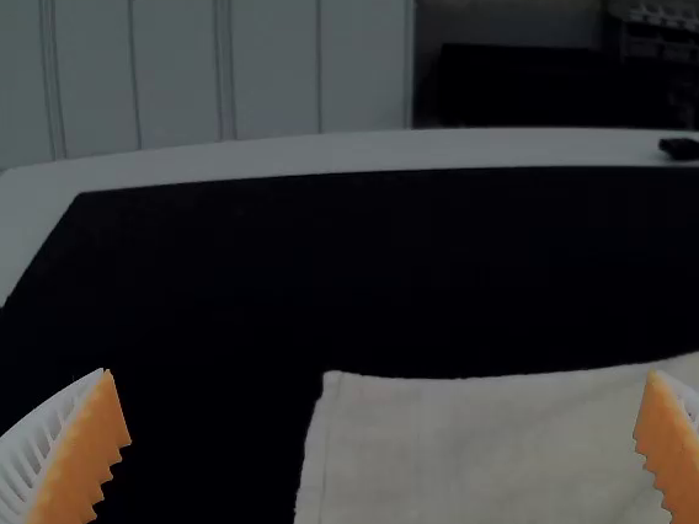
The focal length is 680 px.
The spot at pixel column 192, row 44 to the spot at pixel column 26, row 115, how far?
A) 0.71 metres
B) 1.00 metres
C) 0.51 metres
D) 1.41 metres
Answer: B
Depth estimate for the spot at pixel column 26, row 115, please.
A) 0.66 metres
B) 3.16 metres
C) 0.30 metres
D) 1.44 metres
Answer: B
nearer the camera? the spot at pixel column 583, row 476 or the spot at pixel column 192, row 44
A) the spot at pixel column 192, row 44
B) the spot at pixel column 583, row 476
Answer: B
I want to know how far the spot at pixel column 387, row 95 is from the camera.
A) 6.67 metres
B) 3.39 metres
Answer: B
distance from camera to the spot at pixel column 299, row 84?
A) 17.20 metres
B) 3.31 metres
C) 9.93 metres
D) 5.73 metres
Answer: B
